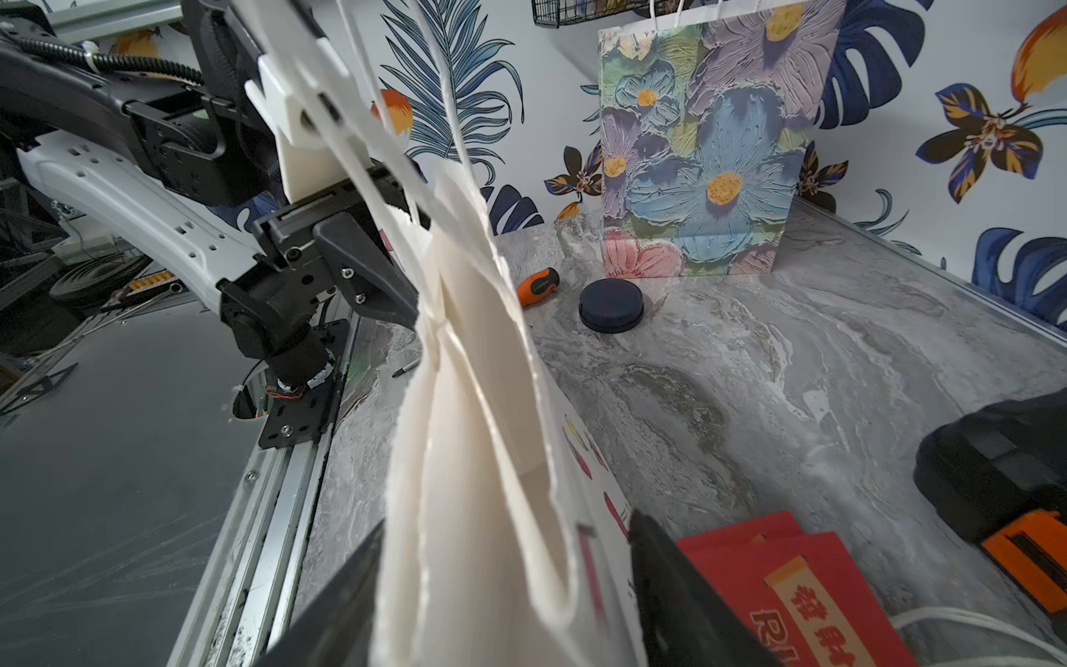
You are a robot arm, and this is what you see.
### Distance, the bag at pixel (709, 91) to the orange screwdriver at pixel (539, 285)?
27.7 cm

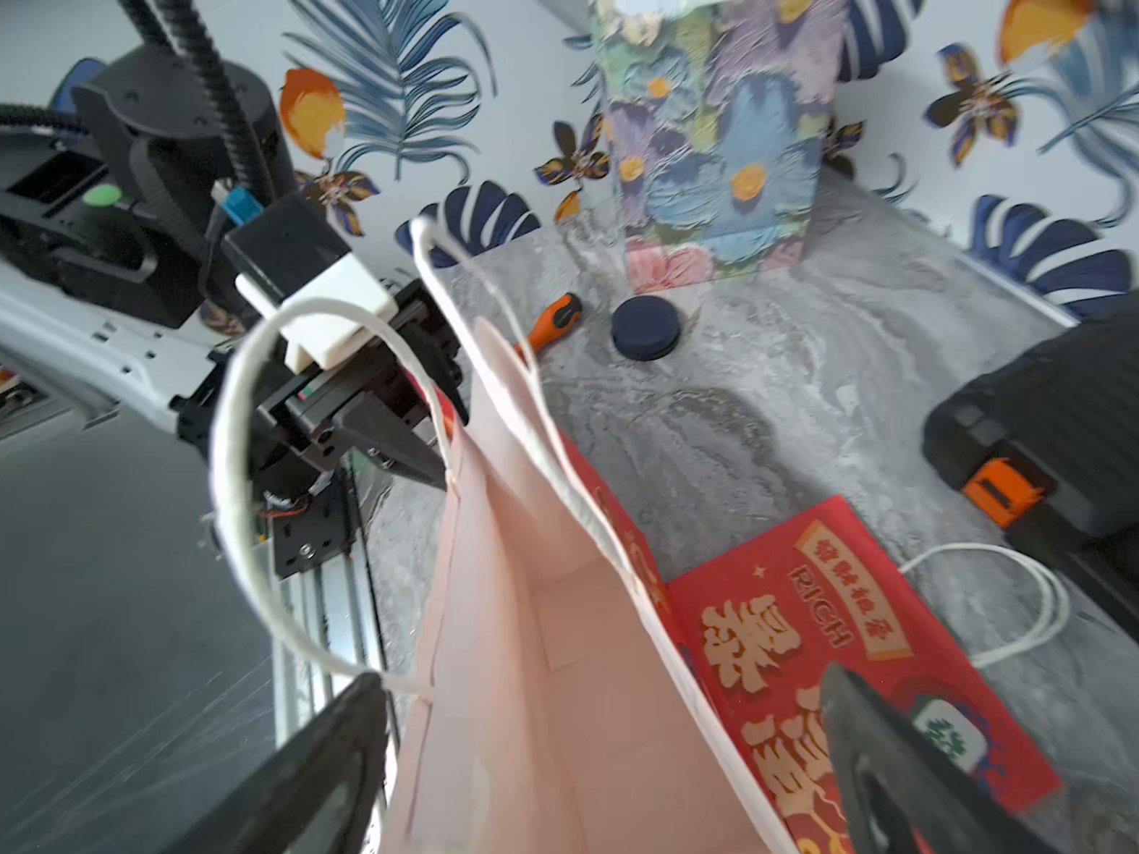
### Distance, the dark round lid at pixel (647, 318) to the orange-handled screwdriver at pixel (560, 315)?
10.5 cm

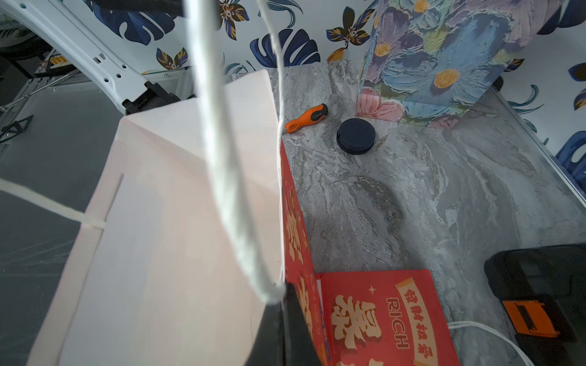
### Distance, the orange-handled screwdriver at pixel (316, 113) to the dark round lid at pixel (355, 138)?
10.4 cm

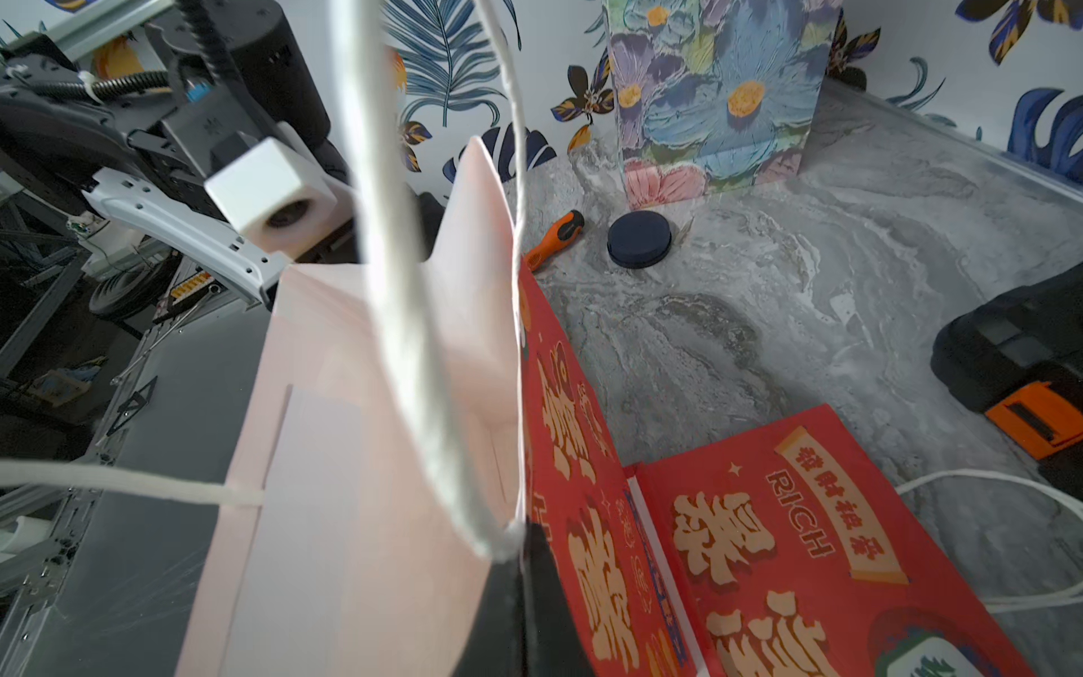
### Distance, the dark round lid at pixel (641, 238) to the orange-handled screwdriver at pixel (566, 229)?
10.7 cm

